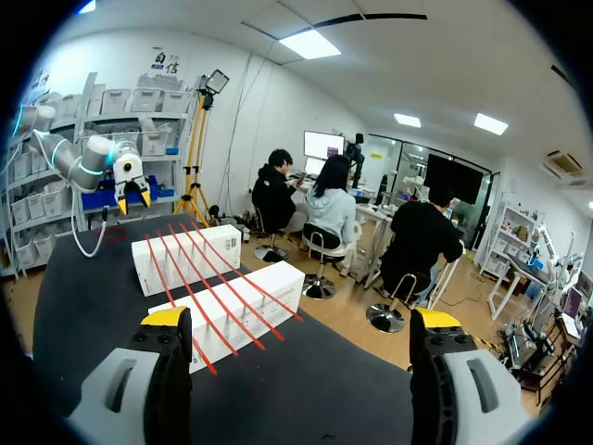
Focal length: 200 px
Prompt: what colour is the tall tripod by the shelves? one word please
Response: yellow

Prompt: Camera distance of the point at <182, 199>? Measure in m.
Response: About 1.68 m.

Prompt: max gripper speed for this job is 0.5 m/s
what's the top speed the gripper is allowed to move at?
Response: the gripper can move at up to 0.5 m/s.

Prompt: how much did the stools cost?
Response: can't tell from a photo

Prompt: distance from the point at <329, 183> to the tape seen at <216, 290>? Measure in m.
Response: Estimated: 1.16 m.

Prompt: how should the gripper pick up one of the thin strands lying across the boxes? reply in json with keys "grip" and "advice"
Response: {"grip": "gentle pinch", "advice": "grab one strand near an end, lift it slowly and avoid dragging the others or shifting the boxes"}

